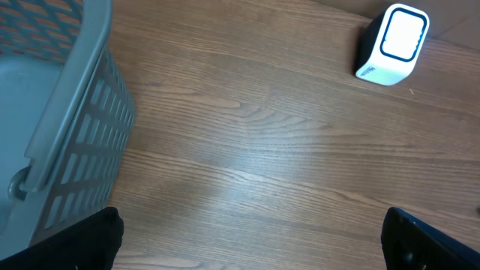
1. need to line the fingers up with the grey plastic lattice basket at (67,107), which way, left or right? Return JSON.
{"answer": "left"}
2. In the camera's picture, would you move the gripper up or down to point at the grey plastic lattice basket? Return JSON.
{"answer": "up"}
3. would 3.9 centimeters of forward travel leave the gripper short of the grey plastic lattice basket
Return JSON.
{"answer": true}
